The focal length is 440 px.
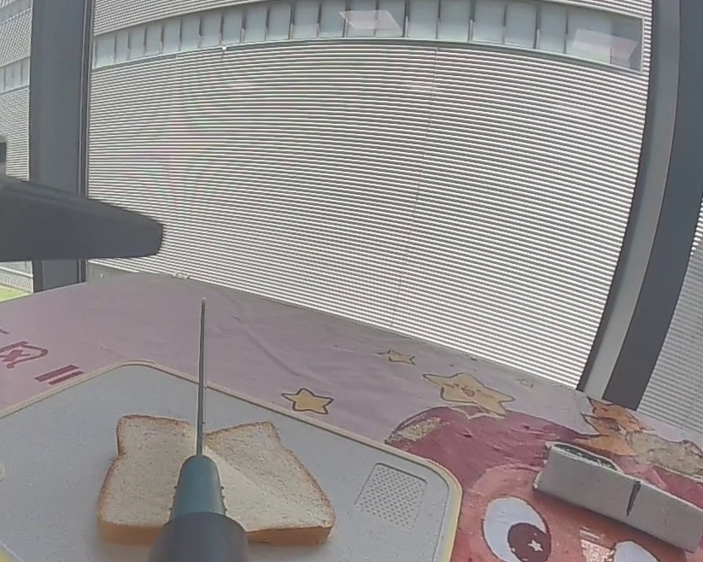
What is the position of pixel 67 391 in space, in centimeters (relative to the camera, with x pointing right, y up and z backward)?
(-19.1, -7.2, -25.5)

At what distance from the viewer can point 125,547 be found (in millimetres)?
144

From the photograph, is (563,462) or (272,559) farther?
(563,462)

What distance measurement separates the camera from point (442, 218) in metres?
0.922

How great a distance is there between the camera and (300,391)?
339 mm

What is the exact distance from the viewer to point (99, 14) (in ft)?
3.663

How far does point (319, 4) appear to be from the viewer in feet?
3.043

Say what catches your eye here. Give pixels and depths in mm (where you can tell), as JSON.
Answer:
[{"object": "whole slice", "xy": [277, 488], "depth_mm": 190}, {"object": "blade", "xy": [201, 378]}]

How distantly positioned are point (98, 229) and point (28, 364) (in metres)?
0.247

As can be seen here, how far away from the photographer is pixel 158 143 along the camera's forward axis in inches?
44.03

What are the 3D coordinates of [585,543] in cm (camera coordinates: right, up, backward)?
(14.4, -13.7, -22.7)

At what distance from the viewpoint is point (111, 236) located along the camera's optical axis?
0.430 feet

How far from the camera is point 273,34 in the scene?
3.187 feet

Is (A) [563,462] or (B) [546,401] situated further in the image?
(B) [546,401]

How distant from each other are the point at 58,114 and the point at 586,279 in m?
1.335

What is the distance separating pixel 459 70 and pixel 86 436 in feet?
2.961

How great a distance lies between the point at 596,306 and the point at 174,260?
990 mm

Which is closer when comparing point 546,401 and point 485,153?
point 546,401
